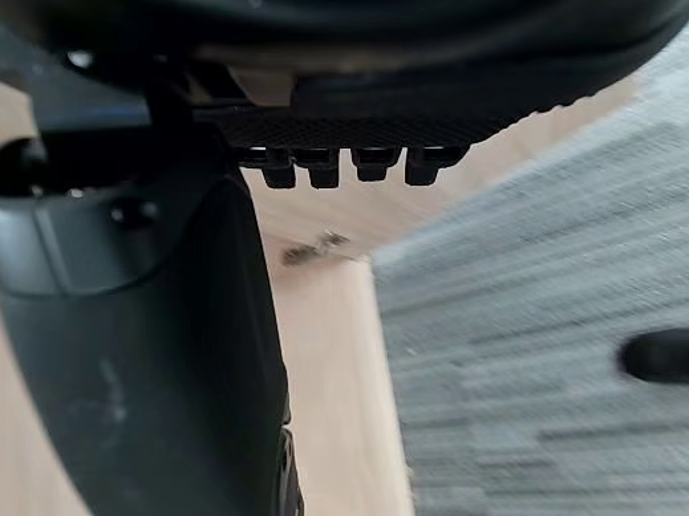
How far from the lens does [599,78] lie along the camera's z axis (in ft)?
0.210

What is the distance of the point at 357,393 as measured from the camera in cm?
62.5

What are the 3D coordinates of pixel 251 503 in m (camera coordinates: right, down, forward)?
(-0.017, 0.044, 0.071)

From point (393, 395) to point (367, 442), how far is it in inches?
3.54

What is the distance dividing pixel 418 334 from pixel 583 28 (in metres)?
0.626

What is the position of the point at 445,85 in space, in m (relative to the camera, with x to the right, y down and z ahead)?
(0.016, -0.027, 0.064)

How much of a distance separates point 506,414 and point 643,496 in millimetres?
177

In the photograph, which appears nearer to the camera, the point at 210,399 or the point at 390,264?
the point at 210,399

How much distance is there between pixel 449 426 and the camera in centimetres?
60.8

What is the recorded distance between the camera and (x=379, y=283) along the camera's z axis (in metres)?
0.708

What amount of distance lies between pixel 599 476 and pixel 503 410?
13.4 centimetres

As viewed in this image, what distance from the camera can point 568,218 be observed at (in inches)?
21.77

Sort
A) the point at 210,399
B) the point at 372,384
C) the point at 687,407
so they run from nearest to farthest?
1. the point at 210,399
2. the point at 687,407
3. the point at 372,384

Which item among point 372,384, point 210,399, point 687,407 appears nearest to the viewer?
point 210,399

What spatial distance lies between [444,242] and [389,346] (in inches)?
7.89

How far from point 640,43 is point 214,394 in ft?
0.274

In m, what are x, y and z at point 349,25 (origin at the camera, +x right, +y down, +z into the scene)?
(0.001, -0.029, 0.051)

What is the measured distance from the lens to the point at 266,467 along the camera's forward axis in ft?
0.239

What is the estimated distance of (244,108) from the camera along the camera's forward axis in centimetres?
6.9

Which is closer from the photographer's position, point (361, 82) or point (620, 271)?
point (361, 82)

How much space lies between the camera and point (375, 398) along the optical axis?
63.6 centimetres

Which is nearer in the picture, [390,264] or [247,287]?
[247,287]

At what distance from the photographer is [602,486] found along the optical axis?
0.492 metres
